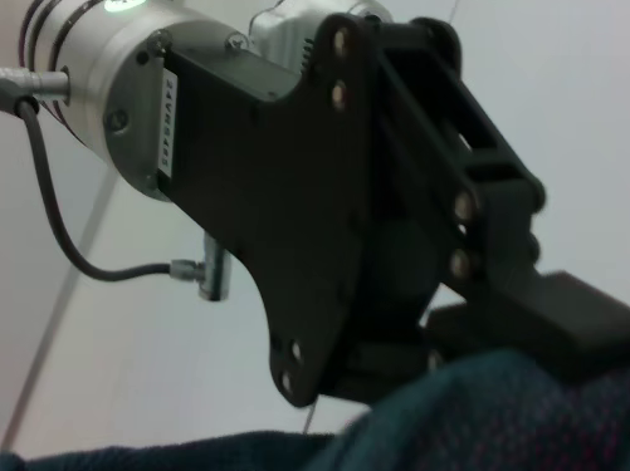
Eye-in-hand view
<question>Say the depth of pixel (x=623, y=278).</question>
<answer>~41.1 centimetres</answer>
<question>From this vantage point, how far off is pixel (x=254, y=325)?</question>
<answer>~67.9 centimetres</answer>
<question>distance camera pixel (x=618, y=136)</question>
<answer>~44.1 centimetres</answer>
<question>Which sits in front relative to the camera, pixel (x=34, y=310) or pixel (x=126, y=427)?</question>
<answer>Pixel (x=126, y=427)</answer>
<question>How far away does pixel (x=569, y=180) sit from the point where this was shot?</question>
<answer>~45.9 centimetres</answer>
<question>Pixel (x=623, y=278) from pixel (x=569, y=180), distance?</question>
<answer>~7.4 centimetres</answer>
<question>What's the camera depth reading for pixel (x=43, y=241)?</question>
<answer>~115.0 centimetres</answer>
